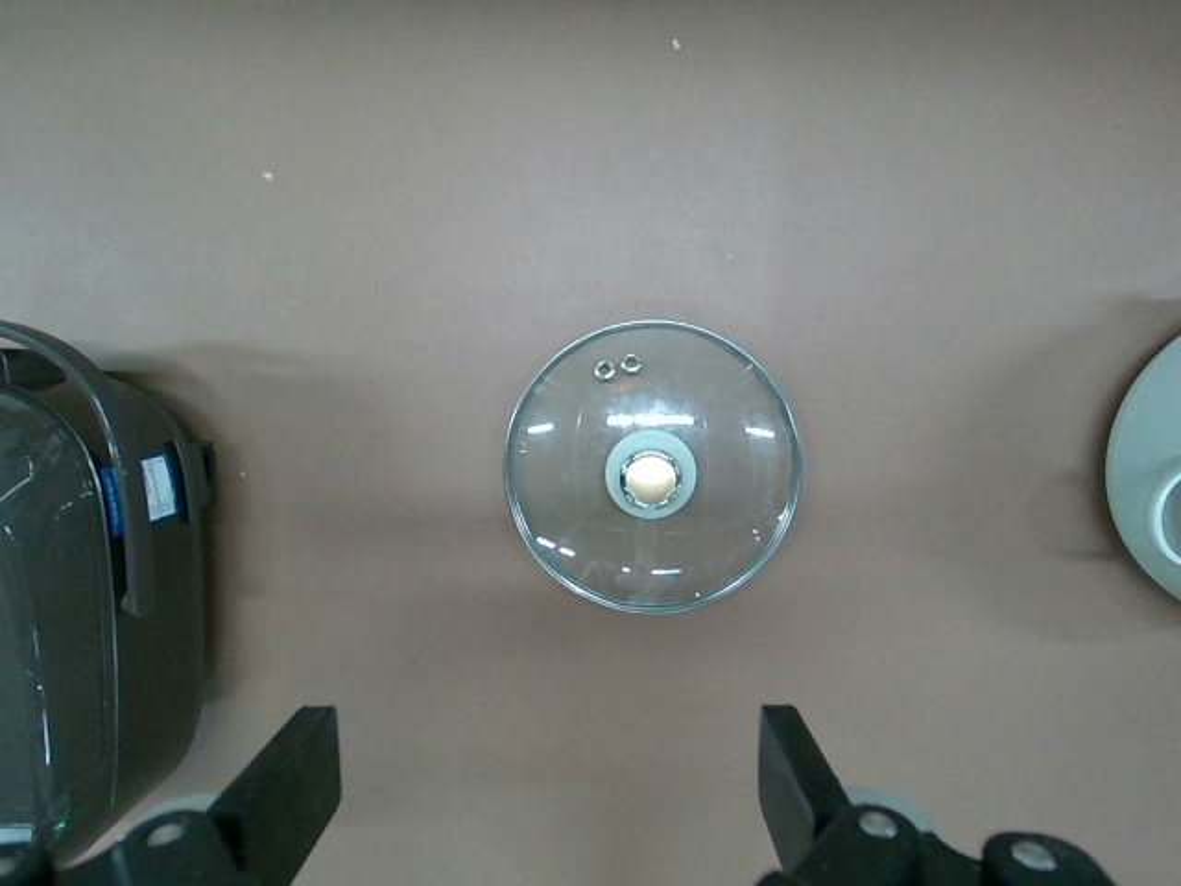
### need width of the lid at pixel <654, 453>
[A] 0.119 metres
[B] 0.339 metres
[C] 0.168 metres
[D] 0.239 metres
D

